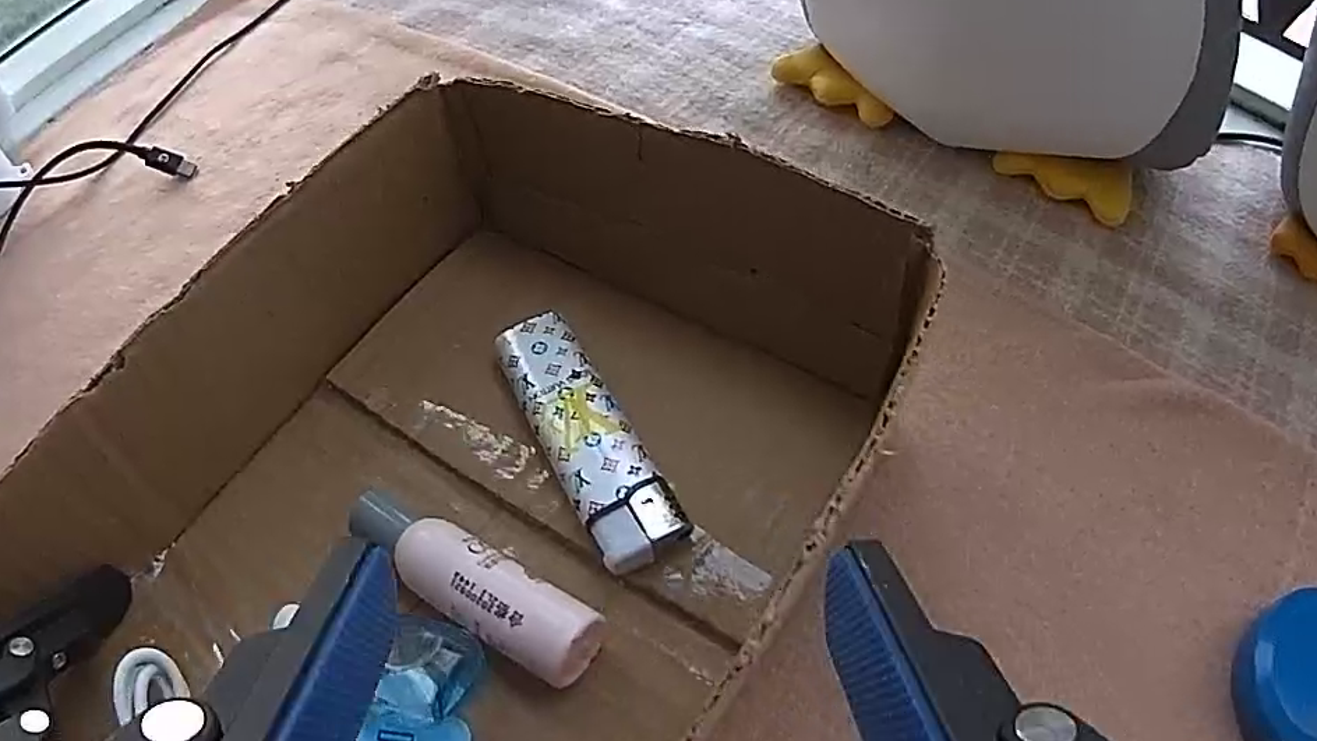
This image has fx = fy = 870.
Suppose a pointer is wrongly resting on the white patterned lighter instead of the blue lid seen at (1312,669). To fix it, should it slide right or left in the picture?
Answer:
right
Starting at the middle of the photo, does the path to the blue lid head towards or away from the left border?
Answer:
away from
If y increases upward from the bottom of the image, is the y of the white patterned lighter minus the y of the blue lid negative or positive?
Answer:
positive
